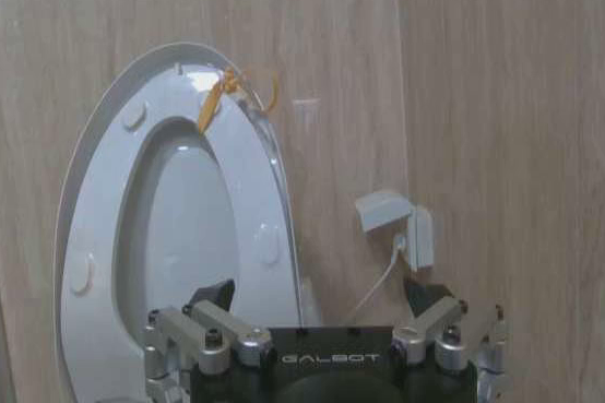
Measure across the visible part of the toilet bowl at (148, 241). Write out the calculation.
Actual size: about 36.4 cm
Edges: (56, 249), (291, 229)
Size in pixels = sqrt((291 - 56)^2 + (249 - 229)^2) = 236 px
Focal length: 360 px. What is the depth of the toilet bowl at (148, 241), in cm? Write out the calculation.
Distance = focal length * actual size / size in pixels = 360 * 36.4 / 236 = 55.5 cm
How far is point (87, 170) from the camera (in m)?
0.567
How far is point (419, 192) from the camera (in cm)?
80.8
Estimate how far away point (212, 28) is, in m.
0.850
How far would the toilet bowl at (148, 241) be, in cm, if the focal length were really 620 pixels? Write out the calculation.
Distance = focal length * actual size / size in pixels = 620 * 36.4 / 236 = 95.6 cm
